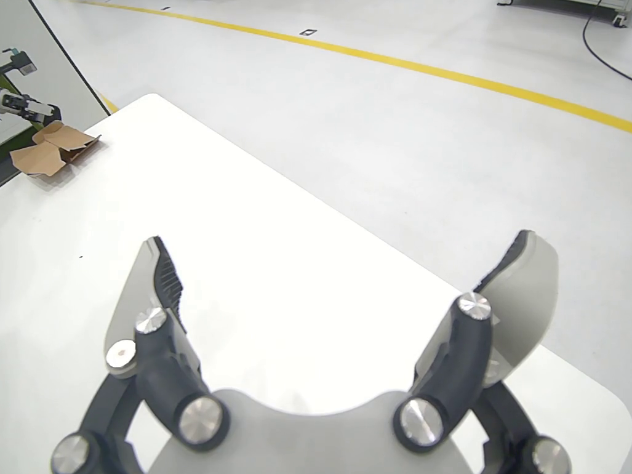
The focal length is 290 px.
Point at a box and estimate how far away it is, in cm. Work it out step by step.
Location: (60, 143)
Opposite edges: (22, 171), (77, 130)
Apparent span = √((77 - 22)² + (171 - 130)²) = 69 px
Actual span ≈ 13.4 cm
Depth = focal length × actual span / apparent span = 290 × 13.4 / 69 = 56.3 cm
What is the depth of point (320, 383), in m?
0.283
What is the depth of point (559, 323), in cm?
83.0
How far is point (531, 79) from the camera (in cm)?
158.5
